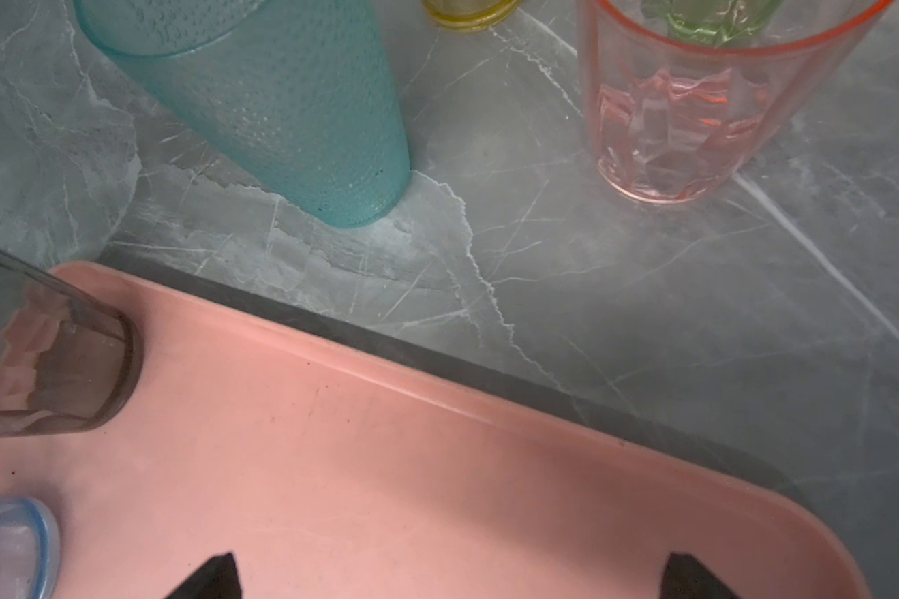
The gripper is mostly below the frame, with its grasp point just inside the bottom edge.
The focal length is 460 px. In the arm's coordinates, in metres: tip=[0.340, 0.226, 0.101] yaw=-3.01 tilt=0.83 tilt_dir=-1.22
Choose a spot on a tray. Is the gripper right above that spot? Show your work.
Tray: pixel (450, 537)
Where the gripper would land: (493, 538)
Gap right in the image ~ -0.017 m
Gap up in the image ~ 0.000 m
Image right, in the arm's axes = (cos(yaw), sin(yaw)) = (cos(-3.01), sin(-3.01)) = (-0.991, -0.131)
Image up, in the arm's axes = (-sin(yaw), cos(yaw)) = (0.131, -0.991)
Move = gap right * image right + gap up * image up = -0.017 * (-0.991, -0.131) + 0.000 * (0.131, -0.991) = (0.017, 0.002) m
Goal = tip + move = (0.340, 0.226) + (0.017, 0.002) = (0.357, 0.228) m
Length of the move = sqrt(0.017**2 + 0.002**2) = 0.017 m
Lined up (within 0.02 m)? 0.017 < 0.02, so yes
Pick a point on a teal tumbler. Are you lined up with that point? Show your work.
Teal tumbler: pixel (282, 71)
Where the gripper would land: (493, 538)
Gap right in the image ~ -0.042 m
Gap up in the image ~ 0.120 m
Image right, in the arm's axes = (cos(yaw), sin(yaw)) = (cos(-3.01), sin(-3.01)) = (-0.991, -0.131)
Image up, in the arm's axes = (-sin(yaw), cos(yaw)) = (0.131, -0.991)
Move = gap right * image right + gap up * image up = -0.042 * (-0.991, -0.131) + 0.120 * (0.131, -0.991) = (0.057, -0.113) m
Goal = tip + move = (0.340, 0.226) + (0.057, -0.113) = (0.397, 0.113) m
Length of the move = sqrt(0.057**2 + (-0.113)**2) = 0.127 m
Lined up (within 0.02 m)? 0.127 >= 0.02, so no
